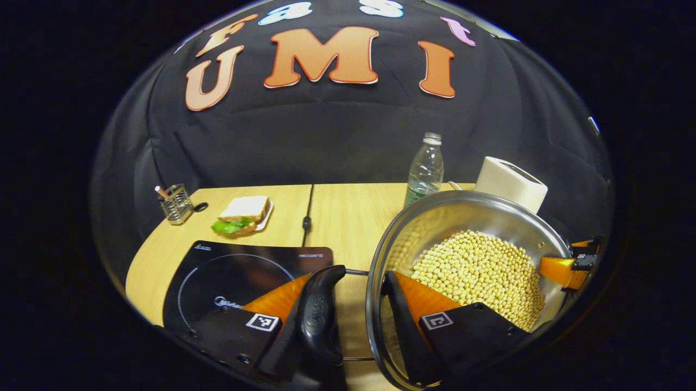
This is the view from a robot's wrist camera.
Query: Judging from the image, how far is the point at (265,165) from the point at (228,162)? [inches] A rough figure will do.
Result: 6 inches.
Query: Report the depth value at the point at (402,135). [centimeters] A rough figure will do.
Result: 49 centimeters.
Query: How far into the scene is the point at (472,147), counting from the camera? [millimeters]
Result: 511 millimeters.
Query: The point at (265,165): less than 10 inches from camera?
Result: No.
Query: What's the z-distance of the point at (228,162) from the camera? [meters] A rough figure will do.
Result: 0.52 meters.
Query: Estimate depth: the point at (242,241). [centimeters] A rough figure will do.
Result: 31 centimeters.
